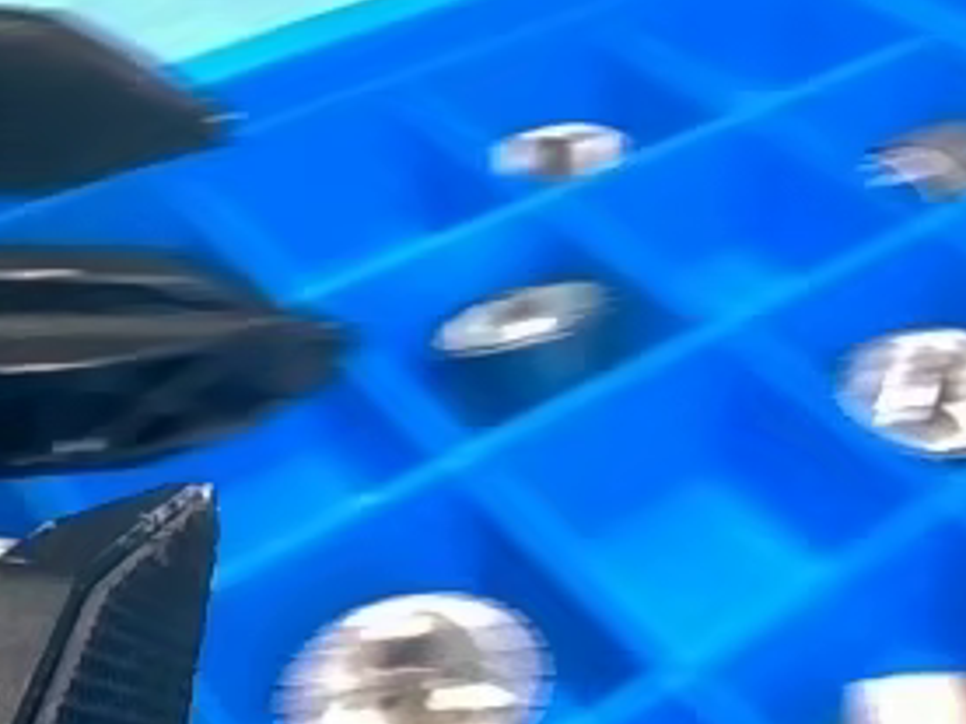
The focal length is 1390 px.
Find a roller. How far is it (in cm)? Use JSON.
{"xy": [407, 683], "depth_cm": 19.7}
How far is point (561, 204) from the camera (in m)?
0.275
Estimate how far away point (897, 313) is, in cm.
26.6
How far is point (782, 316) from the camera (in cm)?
25.1
